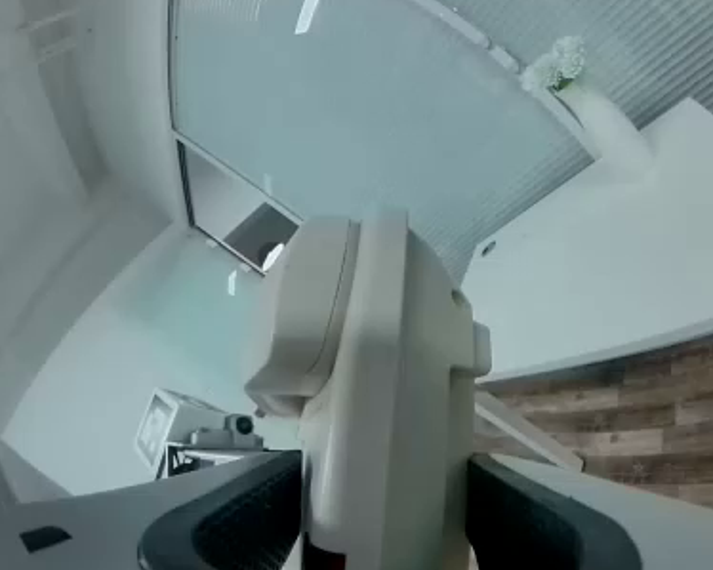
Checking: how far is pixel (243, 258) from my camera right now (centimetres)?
Approximately 229.7 centimetres.
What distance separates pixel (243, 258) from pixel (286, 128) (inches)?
My estimate is 55.4 inches.
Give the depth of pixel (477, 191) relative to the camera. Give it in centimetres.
Depth: 90.2 centimetres.
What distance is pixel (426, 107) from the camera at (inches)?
I'd say 31.6 inches.
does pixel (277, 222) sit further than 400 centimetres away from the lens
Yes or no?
No.
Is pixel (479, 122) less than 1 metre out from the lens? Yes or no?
Yes.
